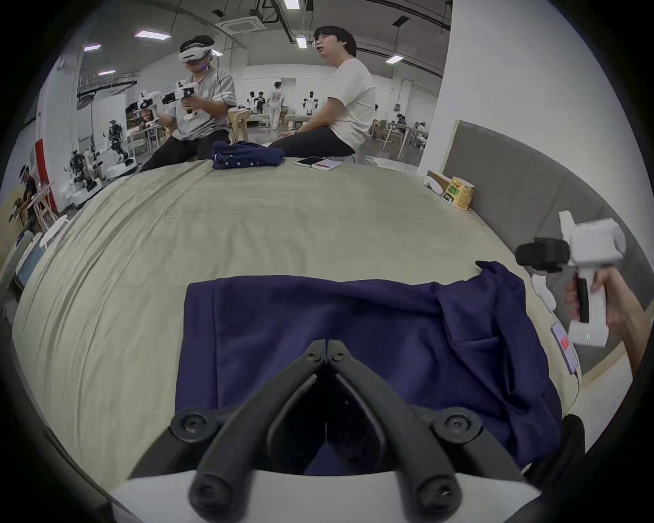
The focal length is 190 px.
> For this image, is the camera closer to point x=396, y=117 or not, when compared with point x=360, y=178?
nope
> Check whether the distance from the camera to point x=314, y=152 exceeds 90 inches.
nope
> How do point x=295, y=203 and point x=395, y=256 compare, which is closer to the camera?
point x=395, y=256
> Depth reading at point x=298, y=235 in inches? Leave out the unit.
14.3
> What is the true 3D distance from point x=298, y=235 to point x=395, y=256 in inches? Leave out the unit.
7.5
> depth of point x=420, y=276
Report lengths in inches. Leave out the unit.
12.8
